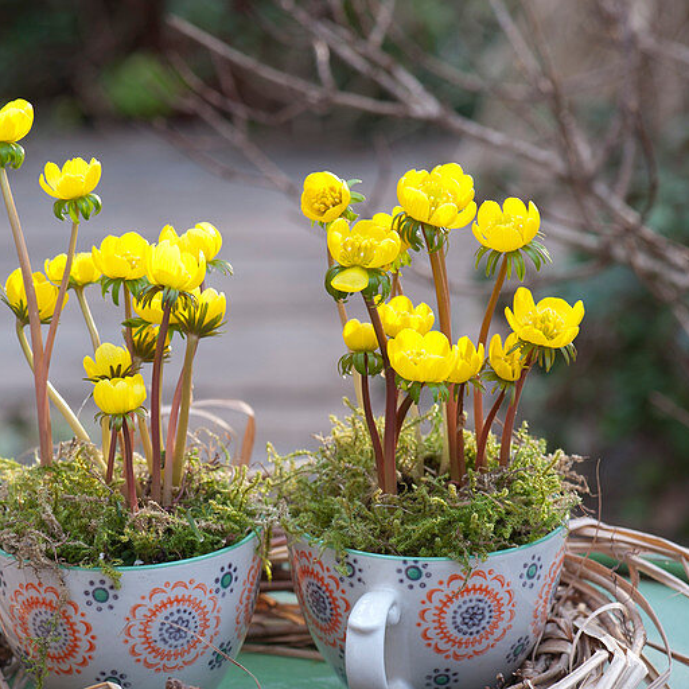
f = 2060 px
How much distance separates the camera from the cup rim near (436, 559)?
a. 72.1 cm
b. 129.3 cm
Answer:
a
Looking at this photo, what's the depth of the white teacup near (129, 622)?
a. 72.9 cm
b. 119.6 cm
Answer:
a
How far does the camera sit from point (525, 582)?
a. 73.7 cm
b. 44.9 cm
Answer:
a
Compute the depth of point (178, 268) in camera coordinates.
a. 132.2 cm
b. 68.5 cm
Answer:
b
